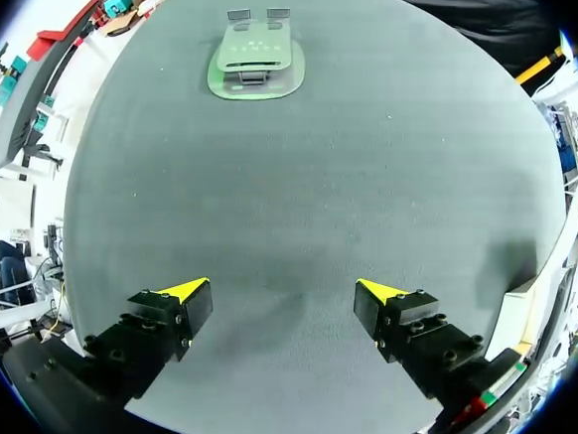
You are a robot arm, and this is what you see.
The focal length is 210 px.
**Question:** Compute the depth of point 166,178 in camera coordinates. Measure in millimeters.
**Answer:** I'd say 136 millimeters.

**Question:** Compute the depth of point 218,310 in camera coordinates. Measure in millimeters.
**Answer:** I'd say 134 millimeters.

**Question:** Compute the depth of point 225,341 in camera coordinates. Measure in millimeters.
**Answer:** I'd say 133 millimeters.

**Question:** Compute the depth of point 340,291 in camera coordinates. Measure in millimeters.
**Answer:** I'd say 139 millimeters.

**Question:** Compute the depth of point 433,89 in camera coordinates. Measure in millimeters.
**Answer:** I'd say 152 millimeters.

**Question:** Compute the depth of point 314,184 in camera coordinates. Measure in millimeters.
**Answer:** I'd say 141 millimeters.

